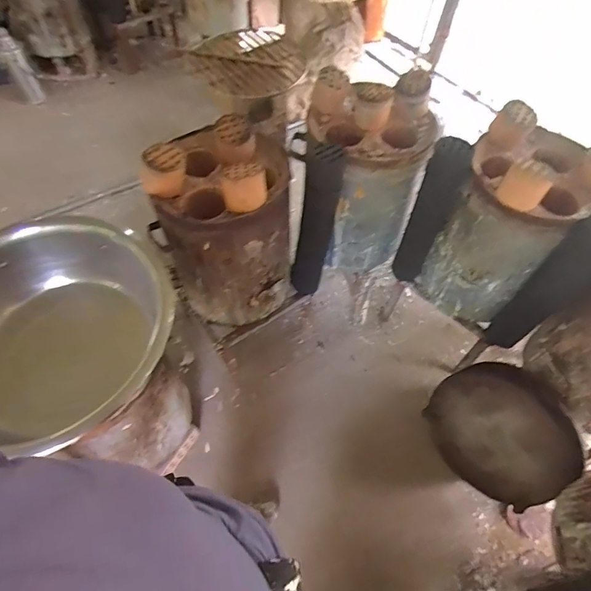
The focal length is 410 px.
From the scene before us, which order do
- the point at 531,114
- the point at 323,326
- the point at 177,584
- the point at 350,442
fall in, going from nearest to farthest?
the point at 177,584
the point at 531,114
the point at 350,442
the point at 323,326

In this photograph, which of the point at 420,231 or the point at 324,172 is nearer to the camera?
the point at 324,172

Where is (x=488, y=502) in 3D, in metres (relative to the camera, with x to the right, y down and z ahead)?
(0.638, 0.684, 1.347)

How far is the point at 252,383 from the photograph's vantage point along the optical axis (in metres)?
1.616

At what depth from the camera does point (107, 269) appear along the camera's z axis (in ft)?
3.656

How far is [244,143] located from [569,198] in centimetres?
90.0

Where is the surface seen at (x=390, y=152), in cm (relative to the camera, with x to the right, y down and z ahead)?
(26.5, -39.9, 113.6)

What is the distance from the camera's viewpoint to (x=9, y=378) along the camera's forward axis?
44.26 inches

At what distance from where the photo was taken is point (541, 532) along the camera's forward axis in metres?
1.322

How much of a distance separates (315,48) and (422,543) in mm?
2507

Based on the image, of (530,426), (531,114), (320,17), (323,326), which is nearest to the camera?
(531,114)

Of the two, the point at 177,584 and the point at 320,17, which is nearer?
the point at 177,584

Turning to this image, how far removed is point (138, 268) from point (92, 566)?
0.942 metres

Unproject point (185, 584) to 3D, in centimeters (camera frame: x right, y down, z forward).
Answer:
(-6.9, 18.1, 25.5)

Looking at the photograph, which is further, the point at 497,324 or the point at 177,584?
the point at 497,324

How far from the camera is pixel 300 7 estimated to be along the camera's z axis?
88.14 inches

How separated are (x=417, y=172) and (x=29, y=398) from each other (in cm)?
124.9

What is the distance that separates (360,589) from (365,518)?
0.198m

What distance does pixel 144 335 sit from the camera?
1.134 m

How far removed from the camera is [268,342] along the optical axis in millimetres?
1674

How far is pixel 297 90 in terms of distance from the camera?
8.396ft

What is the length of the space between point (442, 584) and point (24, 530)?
55.89 inches

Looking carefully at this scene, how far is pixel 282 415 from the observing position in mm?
1580
